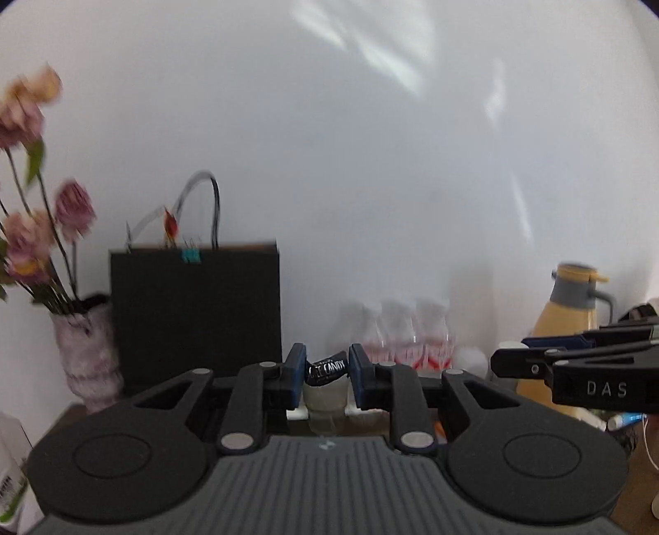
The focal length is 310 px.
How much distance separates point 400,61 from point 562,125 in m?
0.431

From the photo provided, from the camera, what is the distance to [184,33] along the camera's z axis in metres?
0.372

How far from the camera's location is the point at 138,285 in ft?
1.174

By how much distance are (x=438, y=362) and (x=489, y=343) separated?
0.169m

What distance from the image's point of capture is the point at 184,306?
372mm

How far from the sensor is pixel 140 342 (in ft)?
1.206

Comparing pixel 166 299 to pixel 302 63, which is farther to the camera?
pixel 302 63

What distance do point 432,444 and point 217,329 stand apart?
0.365 meters

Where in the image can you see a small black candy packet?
[328,368]

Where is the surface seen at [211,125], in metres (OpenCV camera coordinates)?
(-0.185, -0.239, 0.423)

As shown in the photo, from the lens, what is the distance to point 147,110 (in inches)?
15.61

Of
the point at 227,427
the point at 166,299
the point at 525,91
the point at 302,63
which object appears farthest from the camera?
the point at 525,91

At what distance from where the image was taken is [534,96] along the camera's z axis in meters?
0.479

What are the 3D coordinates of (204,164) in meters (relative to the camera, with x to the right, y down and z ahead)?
(-0.194, -0.175, 0.434)

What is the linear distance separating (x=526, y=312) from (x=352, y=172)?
48.6cm

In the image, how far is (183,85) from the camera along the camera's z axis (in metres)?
0.398

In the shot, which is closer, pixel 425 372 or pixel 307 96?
pixel 307 96

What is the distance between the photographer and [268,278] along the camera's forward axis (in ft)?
1.221
